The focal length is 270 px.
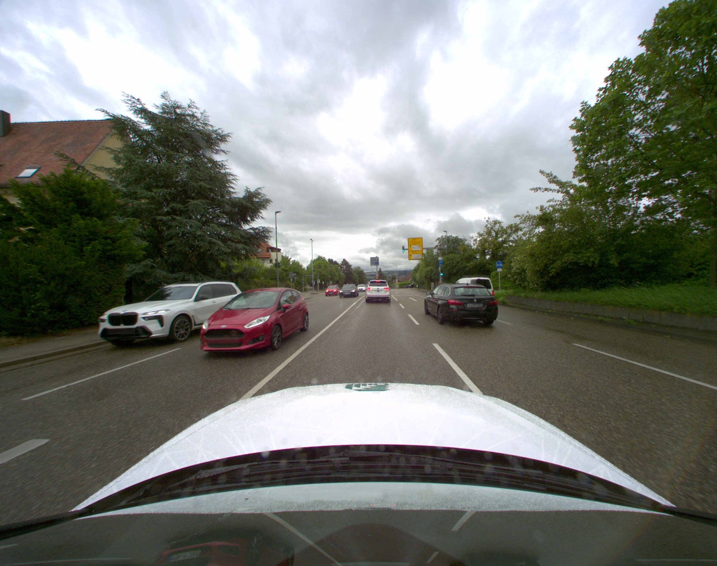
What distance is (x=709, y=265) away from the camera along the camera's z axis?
30.2 ft

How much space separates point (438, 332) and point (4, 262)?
42.3 ft

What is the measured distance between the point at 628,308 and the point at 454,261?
2496 cm

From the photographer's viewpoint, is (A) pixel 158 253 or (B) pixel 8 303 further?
(A) pixel 158 253

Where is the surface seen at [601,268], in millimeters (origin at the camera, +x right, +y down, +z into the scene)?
(10251, -551, 11574)

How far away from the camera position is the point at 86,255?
9309 mm

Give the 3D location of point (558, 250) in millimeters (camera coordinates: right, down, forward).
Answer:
(8700, -1372, 11945)

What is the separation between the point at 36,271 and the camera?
25.8 ft

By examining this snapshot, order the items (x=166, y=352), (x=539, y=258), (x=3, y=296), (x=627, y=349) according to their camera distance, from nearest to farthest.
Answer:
(x=627, y=349), (x=166, y=352), (x=3, y=296), (x=539, y=258)

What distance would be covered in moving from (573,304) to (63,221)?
67.0 feet

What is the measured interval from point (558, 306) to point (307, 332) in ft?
39.5

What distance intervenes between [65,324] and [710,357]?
57.5 feet

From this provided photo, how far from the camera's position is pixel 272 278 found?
32.3 metres

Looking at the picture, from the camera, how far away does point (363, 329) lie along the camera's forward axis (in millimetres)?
8623

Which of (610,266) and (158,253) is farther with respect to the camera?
(158,253)

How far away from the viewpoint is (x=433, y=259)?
1636 inches

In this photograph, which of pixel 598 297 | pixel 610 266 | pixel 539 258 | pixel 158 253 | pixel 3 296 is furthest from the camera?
pixel 158 253

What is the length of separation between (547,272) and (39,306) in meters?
20.6

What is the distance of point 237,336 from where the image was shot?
20.4ft

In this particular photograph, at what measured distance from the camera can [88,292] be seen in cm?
965

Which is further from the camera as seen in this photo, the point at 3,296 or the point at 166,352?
the point at 3,296

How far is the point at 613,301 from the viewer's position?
9.95m

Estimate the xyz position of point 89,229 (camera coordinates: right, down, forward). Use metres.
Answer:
(-10.11, -1.88, 9.89)
